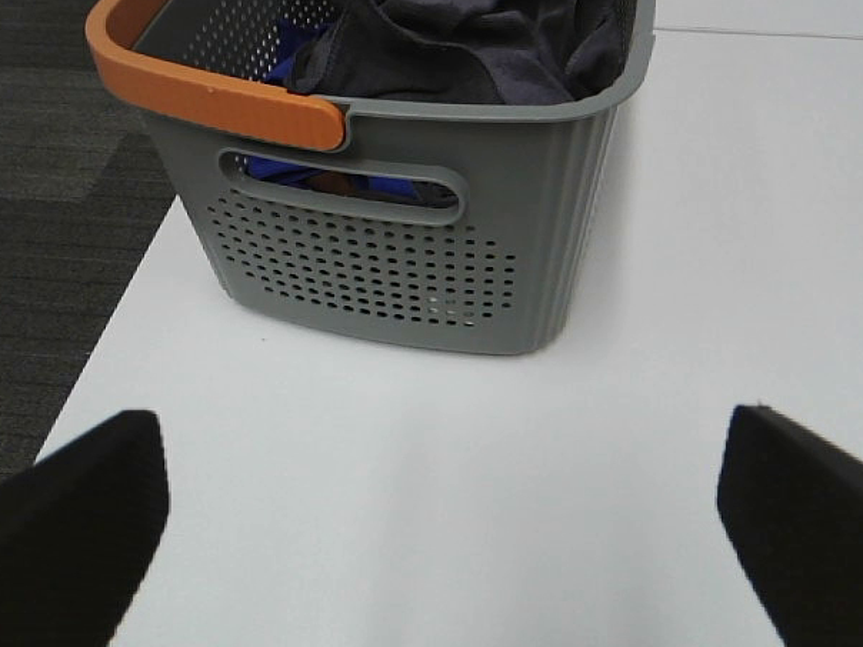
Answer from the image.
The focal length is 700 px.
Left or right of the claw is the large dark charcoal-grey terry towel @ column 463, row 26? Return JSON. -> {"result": "right"}
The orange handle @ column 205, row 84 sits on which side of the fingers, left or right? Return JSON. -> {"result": "left"}
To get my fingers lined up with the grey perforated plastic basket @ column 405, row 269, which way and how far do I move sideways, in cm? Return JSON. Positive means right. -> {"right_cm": -1.7}
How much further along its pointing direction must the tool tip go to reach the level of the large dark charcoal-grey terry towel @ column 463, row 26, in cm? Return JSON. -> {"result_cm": 43.8}
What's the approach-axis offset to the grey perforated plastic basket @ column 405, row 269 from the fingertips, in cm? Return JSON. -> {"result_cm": 25.0}
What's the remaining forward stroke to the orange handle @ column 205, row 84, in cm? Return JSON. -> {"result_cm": 20.7}
